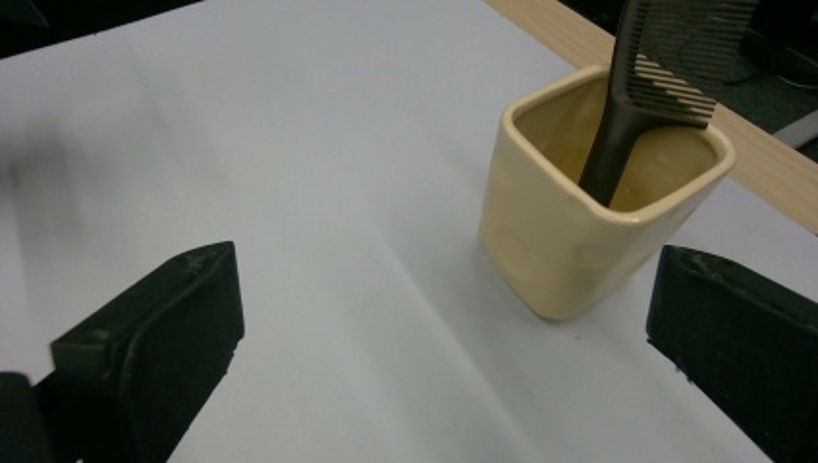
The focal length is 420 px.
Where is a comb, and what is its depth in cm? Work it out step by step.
Pixel: (680, 35)
Edges: (610, 74), (710, 115)
Apparent span = sqrt((710 - 610)^2 + (115 - 74)^2) = 108 px
Actual span: about 4.7 cm
Distance = focal length * actual span / apparent span = 420 * 4.7 / 108 = 18.3 cm
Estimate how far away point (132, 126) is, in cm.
35.4
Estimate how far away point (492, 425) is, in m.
0.221
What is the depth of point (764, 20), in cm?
137.6
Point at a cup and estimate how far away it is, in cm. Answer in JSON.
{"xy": [566, 245], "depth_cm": 18.7}
